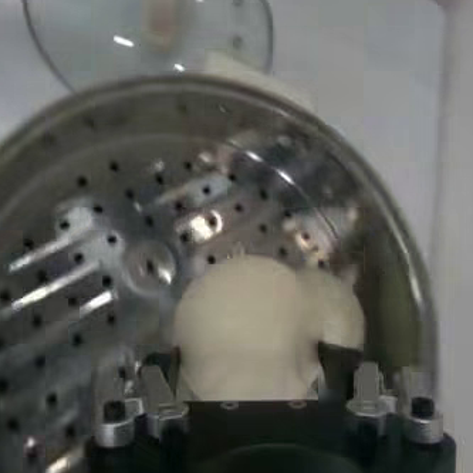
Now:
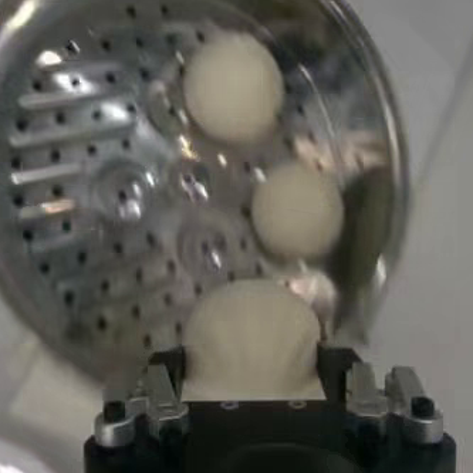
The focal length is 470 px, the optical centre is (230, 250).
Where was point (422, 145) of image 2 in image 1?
[427, 177]
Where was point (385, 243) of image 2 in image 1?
[420, 342]
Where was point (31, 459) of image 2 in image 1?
out of view
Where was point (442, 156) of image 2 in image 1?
[451, 182]
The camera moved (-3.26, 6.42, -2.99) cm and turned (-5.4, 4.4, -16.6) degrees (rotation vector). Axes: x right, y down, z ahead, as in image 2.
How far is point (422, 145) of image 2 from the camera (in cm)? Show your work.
Match in image 1: (427, 177)
Lens distortion: small
Corrected for the turn = (427, 177) rotated by (5.4, -4.4, 16.6) degrees = (407, 188)
Disparity in y = 188 - 145 = 43 px
Pixels from centre = 188 - 250 = -62 px
Depth = (focal length * move down - pixels from centre * move ahead) / disparity = (470 * 6.42 - (-62) * (-2.99)) / 43 = (3017.4 - 185.38) / 43 = 2832.02 / 43 = 65.9 cm
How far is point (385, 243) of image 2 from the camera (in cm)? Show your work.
Match in image 1: (420, 342)
Lens distortion: small
Corrected for the turn = (420, 342) rotated by (5.4, -4.4, 16.6) degrees = (350, 339)
Disparity in y = 339 - 243 = 96 px
Pixels from centre = 339 - 250 = 89 px
Depth = (focal length * move down - pixels from centre * move ahead) / disparity = (470 * 6.42 - 89 * (-2.99)) / 96 = (3017.4 - (-266.11)) / 96 = 3283.51 / 96 = 34.2 cm
